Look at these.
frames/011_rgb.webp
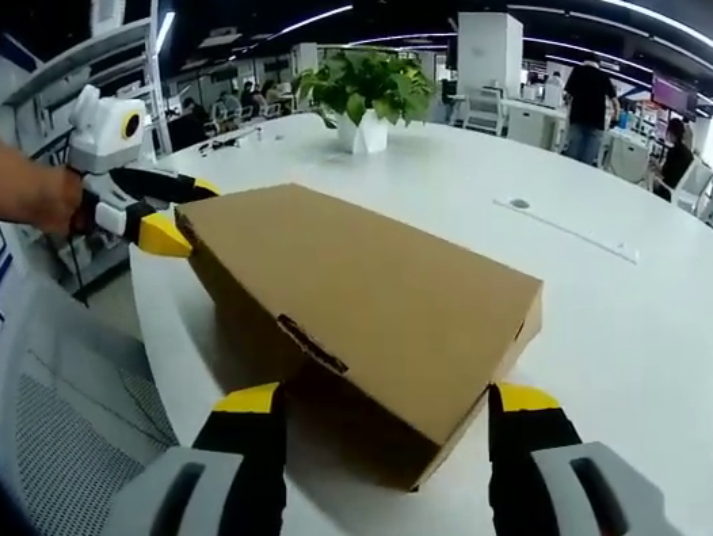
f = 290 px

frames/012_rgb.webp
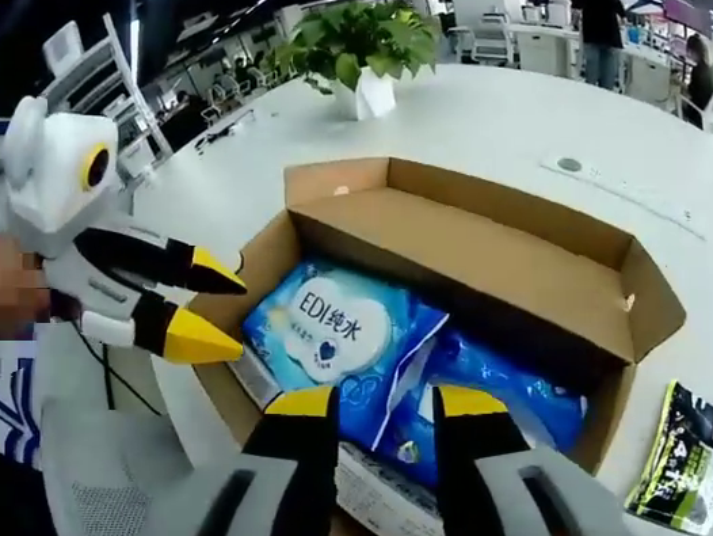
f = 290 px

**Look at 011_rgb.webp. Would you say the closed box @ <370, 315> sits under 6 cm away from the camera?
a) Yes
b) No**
b

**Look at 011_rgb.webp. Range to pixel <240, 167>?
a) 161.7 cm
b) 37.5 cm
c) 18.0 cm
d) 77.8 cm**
d

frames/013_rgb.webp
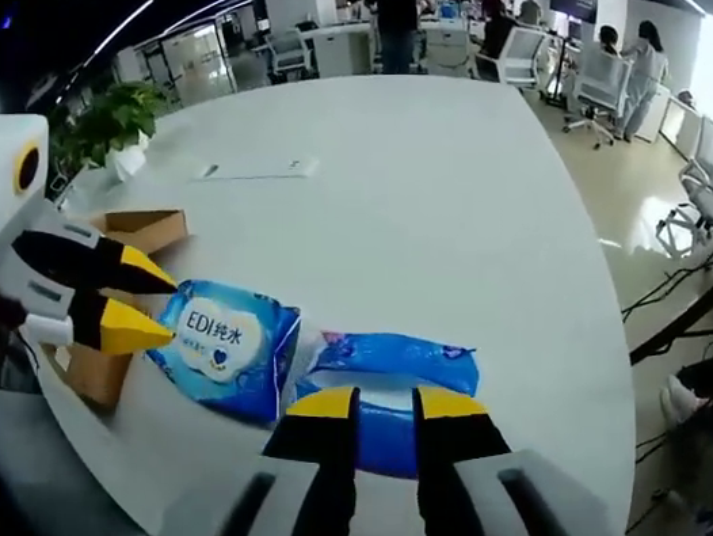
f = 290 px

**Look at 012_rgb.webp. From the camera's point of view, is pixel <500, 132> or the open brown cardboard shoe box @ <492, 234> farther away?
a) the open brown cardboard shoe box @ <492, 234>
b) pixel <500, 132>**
b

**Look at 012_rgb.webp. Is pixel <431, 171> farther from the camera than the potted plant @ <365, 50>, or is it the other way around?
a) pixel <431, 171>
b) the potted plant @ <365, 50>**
b

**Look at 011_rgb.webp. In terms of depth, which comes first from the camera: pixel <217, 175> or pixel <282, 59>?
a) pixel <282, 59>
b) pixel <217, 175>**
b

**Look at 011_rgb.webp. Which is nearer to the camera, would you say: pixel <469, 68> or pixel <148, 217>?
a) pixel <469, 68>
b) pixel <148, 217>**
b

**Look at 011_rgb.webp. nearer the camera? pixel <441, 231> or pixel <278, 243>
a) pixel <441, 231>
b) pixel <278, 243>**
b

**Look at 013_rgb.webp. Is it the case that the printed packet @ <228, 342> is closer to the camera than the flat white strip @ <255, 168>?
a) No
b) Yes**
b

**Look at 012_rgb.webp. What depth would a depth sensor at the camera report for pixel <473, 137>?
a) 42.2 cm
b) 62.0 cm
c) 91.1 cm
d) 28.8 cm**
a

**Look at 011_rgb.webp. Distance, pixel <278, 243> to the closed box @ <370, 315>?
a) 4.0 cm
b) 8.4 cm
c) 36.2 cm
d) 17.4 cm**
b

